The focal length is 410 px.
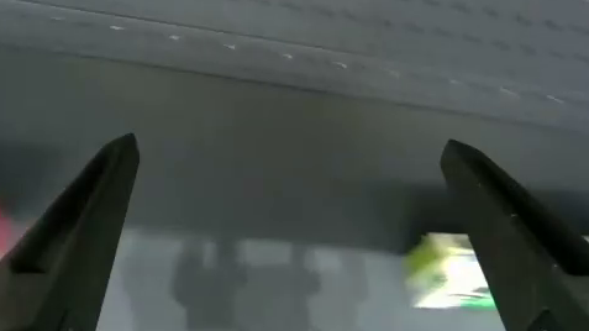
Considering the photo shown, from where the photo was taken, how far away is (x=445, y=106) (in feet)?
1.40

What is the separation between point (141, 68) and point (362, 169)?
224 mm

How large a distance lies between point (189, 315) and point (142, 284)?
0.126 ft

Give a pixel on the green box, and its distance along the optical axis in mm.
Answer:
(458, 276), 258 mm

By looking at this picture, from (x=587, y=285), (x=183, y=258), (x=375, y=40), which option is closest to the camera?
(x=587, y=285)

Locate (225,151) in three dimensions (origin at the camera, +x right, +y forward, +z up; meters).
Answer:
(-0.059, 0.338, 0.011)

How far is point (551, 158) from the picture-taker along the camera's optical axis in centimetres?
42.2

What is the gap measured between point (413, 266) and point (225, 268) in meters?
0.14

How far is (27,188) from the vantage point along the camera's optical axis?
28.3 cm

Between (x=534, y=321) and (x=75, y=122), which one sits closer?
(x=534, y=321)

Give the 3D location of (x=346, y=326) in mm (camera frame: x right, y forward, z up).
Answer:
(35, 276, -110)

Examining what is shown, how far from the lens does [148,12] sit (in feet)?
1.10

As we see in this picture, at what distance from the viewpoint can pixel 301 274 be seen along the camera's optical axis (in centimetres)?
29.1

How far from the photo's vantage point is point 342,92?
1.333 feet

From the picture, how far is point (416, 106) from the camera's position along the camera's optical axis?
42.2 cm

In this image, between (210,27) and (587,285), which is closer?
(587,285)

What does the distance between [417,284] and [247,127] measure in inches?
7.34

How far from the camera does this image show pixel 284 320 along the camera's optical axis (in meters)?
0.27
